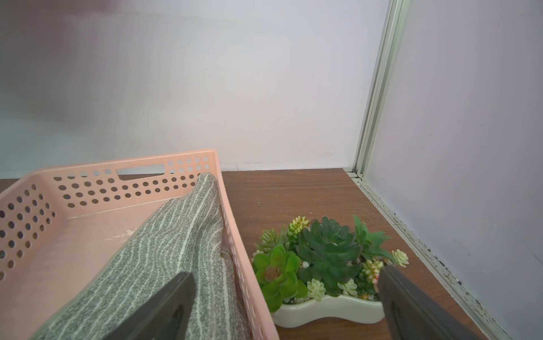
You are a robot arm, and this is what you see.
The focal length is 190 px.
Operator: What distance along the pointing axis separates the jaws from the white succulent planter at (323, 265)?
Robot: 6.3 cm
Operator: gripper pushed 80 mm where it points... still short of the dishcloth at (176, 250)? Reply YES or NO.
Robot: YES
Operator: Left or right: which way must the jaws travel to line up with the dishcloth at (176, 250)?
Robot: left
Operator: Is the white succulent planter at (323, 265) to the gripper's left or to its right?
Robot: right
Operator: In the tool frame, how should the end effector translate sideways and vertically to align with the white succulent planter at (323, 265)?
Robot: right 4.5 cm; down 6.8 cm
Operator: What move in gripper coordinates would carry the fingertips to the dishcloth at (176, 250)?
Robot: left 11.7 cm; down 9.0 cm; forward 9.7 cm
